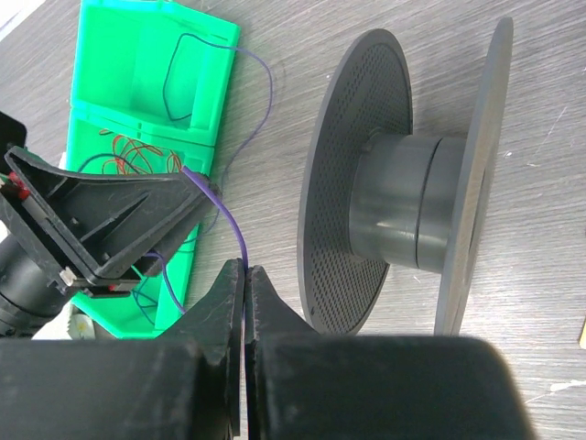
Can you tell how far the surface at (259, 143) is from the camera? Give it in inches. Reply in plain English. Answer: That's 16.4 in.
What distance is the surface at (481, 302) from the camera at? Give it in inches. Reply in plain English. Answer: About 13.2 in.
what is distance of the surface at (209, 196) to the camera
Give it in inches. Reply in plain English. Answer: 9.3 in, roughly.
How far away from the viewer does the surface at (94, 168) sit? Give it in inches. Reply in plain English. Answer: Close to 18.8 in.
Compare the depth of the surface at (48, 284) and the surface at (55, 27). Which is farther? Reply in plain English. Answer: It's the surface at (55, 27).
